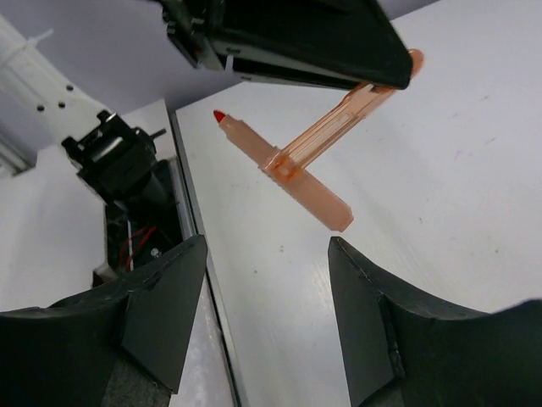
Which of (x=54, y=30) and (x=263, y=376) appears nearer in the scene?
(x=263, y=376)

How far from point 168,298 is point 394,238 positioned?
0.310 metres

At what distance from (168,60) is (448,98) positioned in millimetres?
492

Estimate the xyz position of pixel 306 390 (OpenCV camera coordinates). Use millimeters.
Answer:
(25, 169, 294)

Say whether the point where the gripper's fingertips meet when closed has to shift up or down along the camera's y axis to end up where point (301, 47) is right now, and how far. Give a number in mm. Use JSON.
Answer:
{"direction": "up", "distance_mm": 77}

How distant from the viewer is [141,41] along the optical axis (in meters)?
0.589

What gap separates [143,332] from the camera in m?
0.084

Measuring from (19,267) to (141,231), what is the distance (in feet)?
0.665

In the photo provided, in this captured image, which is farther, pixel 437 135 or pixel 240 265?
pixel 437 135

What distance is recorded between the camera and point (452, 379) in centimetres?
5.0

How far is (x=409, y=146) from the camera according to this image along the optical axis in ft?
1.458

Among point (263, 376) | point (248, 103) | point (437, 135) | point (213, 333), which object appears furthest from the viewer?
point (248, 103)

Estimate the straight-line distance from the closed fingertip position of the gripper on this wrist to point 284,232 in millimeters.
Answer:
258

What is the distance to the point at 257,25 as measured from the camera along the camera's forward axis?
12.3cm

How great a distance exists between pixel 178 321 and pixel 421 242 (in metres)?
0.307

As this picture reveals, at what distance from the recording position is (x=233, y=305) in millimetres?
363

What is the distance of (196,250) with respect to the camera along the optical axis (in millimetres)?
135

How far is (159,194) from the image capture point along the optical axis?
44.4 cm

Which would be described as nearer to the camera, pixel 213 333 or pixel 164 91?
pixel 213 333

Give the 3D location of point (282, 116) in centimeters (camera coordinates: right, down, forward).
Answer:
(0.7, -14.0, 55.3)

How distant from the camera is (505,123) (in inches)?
16.91

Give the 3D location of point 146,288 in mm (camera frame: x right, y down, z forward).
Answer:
(-35, 23, 87)

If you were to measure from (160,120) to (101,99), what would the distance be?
0.128 metres

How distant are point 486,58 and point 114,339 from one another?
63.4 centimetres

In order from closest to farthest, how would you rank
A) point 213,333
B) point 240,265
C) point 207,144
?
point 213,333
point 240,265
point 207,144

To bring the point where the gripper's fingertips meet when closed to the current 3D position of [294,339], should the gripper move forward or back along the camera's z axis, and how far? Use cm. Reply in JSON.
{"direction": "forward", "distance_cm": 17.5}

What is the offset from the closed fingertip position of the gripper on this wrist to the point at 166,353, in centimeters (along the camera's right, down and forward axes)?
(-2.8, 2.7, -4.9)
